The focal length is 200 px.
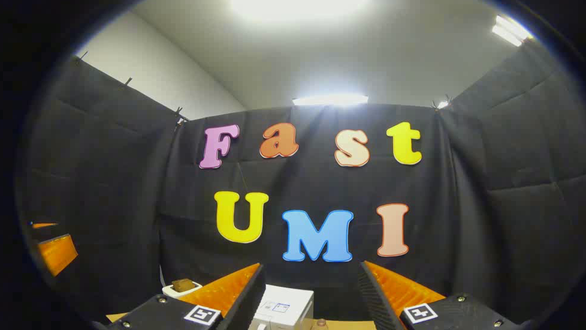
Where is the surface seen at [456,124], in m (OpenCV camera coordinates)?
(0.901, -0.300, 0.754)

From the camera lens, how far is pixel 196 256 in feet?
2.831

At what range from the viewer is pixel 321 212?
839mm

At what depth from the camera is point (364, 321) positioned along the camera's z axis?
0.542 meters

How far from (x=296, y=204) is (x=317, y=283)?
1.443 ft

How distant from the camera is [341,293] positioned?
0.650 m

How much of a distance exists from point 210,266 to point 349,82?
2.782 metres

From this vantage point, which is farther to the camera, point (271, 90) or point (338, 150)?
point (271, 90)

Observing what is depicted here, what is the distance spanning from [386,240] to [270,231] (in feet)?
1.779

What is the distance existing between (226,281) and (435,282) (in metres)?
0.957

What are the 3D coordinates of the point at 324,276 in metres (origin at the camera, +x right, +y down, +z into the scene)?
(0.132, 0.559, 0.707)

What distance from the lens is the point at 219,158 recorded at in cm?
106.5

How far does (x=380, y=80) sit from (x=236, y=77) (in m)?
1.993

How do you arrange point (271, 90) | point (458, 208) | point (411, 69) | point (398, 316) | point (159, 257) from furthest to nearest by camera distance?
point (271, 90), point (411, 69), point (159, 257), point (458, 208), point (398, 316)

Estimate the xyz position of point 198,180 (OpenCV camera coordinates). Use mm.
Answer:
(-577, 93, 1049)

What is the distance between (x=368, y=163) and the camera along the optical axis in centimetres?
91.6

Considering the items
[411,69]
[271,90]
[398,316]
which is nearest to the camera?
[398,316]

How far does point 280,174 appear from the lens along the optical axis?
955 mm

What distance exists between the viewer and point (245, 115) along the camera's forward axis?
3.926ft

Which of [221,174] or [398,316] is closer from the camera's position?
[398,316]

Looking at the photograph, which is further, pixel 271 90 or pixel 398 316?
pixel 271 90

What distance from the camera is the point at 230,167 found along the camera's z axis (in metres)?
1.047

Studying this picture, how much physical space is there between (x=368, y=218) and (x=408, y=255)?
283mm
